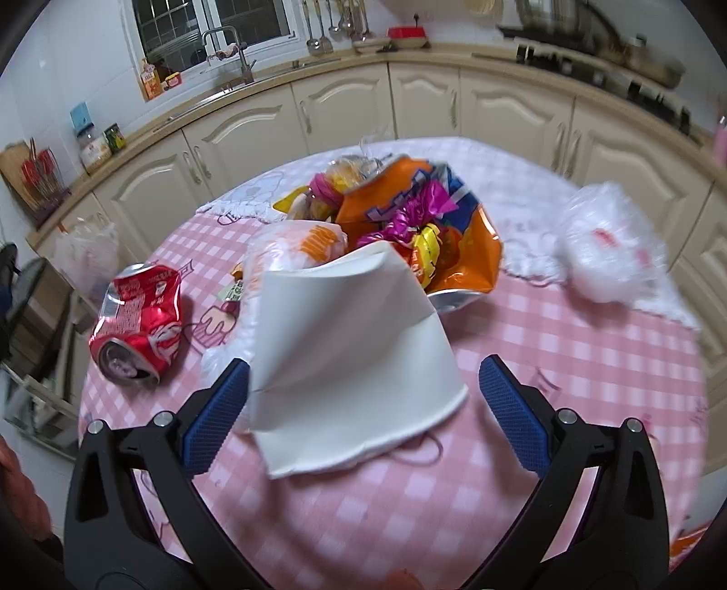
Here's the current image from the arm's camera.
Of the surface at <200, 278> and the surface at <370, 199>, is the latter farther from the camera?
[A] Yes [B] No
-> B
Of the surface at <440, 424> and the surface at <178, 203>, is the latter farther from the camera?
[A] No [B] Yes
-> B
Of the surface at <461, 469> and the surface at <175, 241>, is the latter farther from the camera?
[A] No [B] Yes
-> B
